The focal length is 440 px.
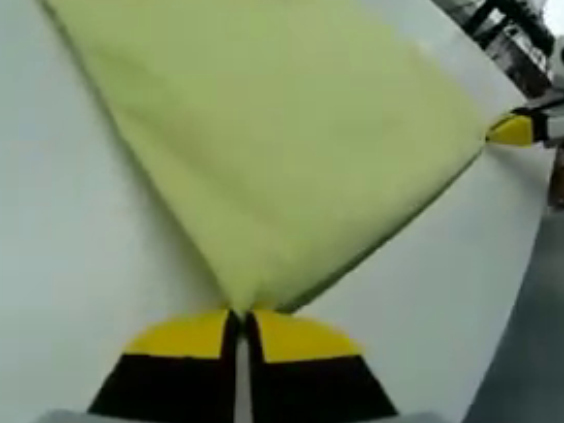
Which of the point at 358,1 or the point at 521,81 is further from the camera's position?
the point at 521,81

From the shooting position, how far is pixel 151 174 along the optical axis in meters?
0.15

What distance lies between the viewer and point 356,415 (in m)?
0.08

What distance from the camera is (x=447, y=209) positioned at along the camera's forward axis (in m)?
0.27

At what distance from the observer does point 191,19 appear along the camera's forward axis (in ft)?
0.75

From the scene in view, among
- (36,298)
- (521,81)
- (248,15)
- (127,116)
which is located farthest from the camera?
(521,81)

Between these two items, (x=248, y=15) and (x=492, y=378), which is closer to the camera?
(x=492, y=378)

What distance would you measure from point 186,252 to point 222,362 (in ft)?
0.18

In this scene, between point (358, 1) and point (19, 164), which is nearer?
point (19, 164)

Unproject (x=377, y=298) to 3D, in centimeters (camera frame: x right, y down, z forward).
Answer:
(4.1, 3.8, 18.4)

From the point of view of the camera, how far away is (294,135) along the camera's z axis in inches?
8.36

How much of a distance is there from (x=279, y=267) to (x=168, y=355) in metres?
0.07

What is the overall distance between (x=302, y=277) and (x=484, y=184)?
0.780 feet

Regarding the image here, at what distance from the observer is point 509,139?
0.40m

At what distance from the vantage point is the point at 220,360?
96 millimetres

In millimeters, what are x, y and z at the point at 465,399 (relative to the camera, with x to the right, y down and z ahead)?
(85, 89, 175)

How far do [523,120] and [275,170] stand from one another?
321 mm

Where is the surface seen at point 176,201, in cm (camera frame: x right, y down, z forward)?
(-3.7, -0.3, 15.0)

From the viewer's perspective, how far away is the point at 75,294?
0.377 ft

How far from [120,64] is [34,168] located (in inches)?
2.85

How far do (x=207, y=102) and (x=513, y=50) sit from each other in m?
1.98

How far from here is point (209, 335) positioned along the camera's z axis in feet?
0.35

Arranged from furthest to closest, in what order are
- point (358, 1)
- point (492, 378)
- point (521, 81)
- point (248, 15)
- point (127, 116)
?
point (521, 81) > point (358, 1) > point (248, 15) > point (492, 378) > point (127, 116)
